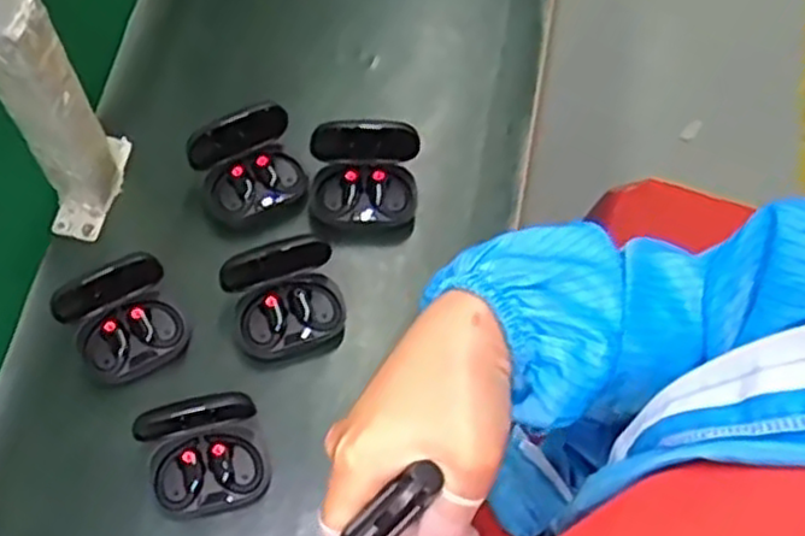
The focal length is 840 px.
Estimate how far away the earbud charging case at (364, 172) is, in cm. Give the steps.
Opposite edges: (364, 120), (364, 237)
Physical size ~ 9.6 cm
Apparent size = 237 - 120 = 117 px
Distance from the camera = focal length * physical size / apparent size = 840 * 9.6 / 117 = 68.9 cm
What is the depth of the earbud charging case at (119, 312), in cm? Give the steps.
Opposite edges: (53, 317), (162, 266)
Physical size ~ 9.3 cm
Apparent size = sqrt((162 - 53)**2 + (317 - 266)**2) = 120 px
Distance from the camera = focal length * physical size / apparent size = 840 * 9.3 / 120 = 65.1 cm
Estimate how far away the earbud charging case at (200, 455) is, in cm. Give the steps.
Opposite edges: (133, 436), (256, 409)
Physical size ~ 9.2 cm
Apparent size = sqrt((256 - 133)**2 + (436 - 409)**2) = 126 px
Distance from the camera = focal length * physical size / apparent size = 840 * 9.2 / 126 = 61.3 cm
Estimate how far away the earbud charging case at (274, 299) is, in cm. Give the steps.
Opposite edges: (271, 242), (298, 360)
Physical size ~ 9.3 cm
Apparent size = sqrt((298 - 271)**2 + (360 - 242)**2) = 121 px
Distance from the camera = focal length * physical size / apparent size = 840 * 9.3 / 121 = 64.6 cm
